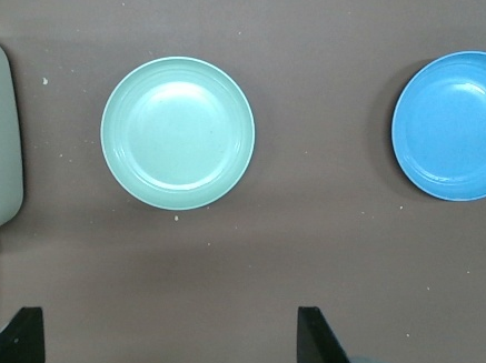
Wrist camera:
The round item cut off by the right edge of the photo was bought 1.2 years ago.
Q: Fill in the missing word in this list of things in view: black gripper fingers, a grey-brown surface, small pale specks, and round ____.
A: Plates
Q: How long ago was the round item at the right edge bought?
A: 1.2 years ago
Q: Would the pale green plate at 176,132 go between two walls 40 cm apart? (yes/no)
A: yes
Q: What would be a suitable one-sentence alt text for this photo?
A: A pale green plate and a partly cropped blue plate lie on a grey-brown surface, seen from above.
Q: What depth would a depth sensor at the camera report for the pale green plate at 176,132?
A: about 57.0 cm
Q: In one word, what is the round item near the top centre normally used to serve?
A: Food
